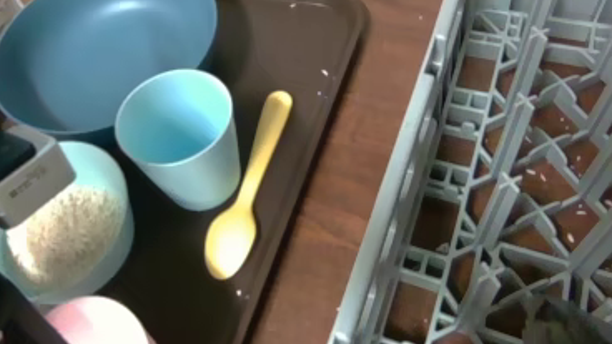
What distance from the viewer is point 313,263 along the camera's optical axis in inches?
14.54

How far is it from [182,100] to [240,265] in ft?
0.394

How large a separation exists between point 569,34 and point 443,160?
0.501 ft

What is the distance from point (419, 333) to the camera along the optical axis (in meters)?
0.336

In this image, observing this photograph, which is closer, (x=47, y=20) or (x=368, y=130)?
(x=368, y=130)

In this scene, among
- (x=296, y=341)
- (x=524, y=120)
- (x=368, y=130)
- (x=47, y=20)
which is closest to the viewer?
(x=524, y=120)

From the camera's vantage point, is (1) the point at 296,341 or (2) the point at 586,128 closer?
(1) the point at 296,341

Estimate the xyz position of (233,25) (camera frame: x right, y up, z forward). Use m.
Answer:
(-0.068, 0.136, 0.494)

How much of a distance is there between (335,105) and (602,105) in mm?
182

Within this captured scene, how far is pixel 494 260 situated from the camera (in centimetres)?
34.5

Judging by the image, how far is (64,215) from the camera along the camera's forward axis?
1.280 feet

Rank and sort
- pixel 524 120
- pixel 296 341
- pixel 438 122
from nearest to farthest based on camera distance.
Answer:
pixel 524 120
pixel 296 341
pixel 438 122

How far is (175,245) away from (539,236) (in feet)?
0.789

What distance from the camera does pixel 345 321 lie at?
0.817 ft

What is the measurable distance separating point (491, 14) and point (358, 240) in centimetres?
21.8

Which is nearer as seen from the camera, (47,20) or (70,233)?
(70,233)

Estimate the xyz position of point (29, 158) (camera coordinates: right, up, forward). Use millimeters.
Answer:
(-123, 6, 227)

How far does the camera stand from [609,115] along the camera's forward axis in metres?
0.373

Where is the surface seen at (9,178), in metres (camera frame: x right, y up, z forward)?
(-0.129, -0.003, 0.222)

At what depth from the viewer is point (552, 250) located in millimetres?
350

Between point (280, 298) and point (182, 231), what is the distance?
88 mm

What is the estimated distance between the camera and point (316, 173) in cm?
40.6

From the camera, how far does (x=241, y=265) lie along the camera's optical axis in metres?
0.369
